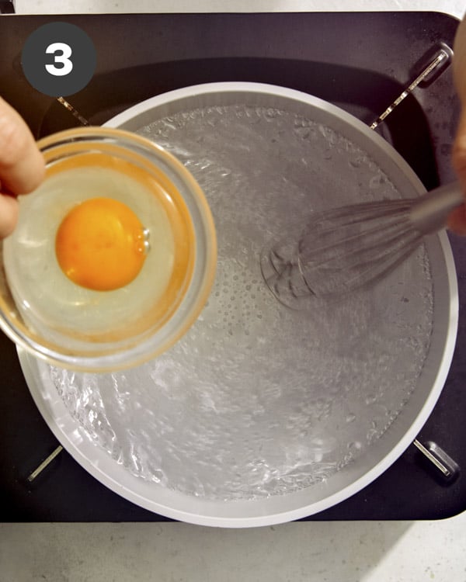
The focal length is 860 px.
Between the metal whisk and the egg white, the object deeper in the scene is the metal whisk.
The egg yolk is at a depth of 34 centimeters.
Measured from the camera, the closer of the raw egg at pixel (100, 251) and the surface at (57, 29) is the raw egg at pixel (100, 251).
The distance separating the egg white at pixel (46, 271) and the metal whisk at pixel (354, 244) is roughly 15 centimeters.
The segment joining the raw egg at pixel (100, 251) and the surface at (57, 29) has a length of 13 centimeters.
